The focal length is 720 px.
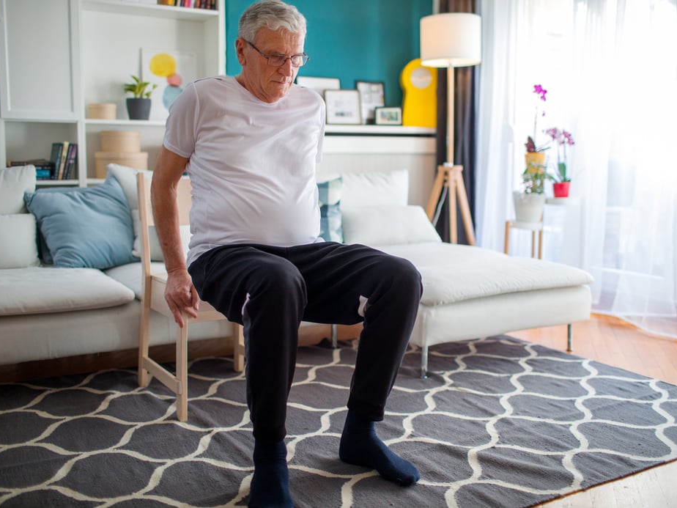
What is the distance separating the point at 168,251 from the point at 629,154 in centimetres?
266

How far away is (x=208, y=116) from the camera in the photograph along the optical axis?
185 cm

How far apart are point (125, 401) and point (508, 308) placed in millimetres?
1478

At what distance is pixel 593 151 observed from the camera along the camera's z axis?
12.4ft

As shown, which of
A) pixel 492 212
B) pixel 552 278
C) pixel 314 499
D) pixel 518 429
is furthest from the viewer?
pixel 492 212

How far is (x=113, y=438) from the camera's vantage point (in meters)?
2.11

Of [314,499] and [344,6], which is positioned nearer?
[314,499]

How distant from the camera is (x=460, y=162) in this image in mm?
4563

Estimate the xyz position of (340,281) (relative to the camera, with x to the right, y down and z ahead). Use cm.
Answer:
(0, 7, 177)

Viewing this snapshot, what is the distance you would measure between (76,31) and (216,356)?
1.72 metres

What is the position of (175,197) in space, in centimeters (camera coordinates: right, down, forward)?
(-43, -15, 191)

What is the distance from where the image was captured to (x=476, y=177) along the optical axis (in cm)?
455

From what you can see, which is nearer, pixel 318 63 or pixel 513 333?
pixel 513 333

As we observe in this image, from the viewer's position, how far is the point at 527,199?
12.1 feet

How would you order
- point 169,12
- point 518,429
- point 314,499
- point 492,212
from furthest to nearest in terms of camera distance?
1. point 492,212
2. point 169,12
3. point 518,429
4. point 314,499

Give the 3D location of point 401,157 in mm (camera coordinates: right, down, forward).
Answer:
(402, -608, 4569)

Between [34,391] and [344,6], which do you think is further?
[344,6]

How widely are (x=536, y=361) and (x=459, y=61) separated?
1931 millimetres

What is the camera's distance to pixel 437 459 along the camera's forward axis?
197 centimetres

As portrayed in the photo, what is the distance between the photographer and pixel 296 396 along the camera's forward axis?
8.17 ft

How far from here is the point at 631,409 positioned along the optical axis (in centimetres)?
239

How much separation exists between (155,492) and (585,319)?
81.4 inches

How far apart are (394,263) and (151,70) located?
8.61 ft
